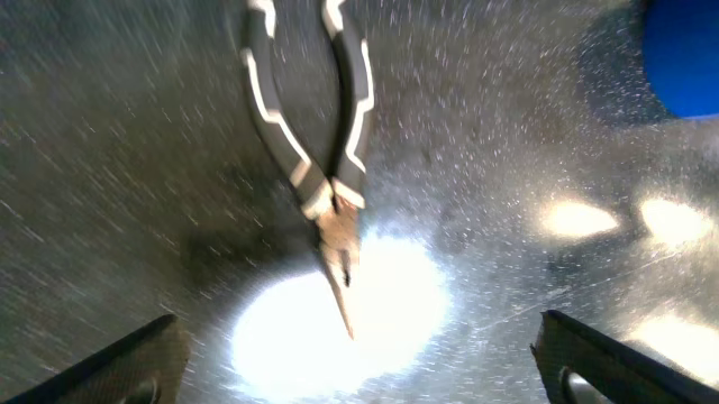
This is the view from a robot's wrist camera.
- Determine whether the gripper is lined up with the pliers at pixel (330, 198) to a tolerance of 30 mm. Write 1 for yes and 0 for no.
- 1
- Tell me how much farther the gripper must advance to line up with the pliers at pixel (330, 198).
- 85 mm
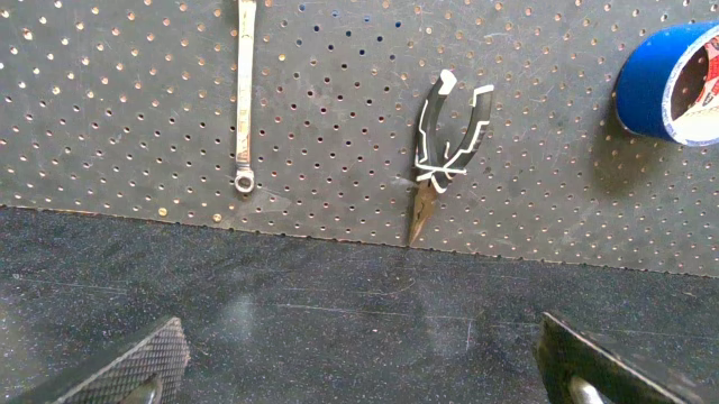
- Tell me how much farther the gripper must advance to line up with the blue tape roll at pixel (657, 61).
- 257 mm
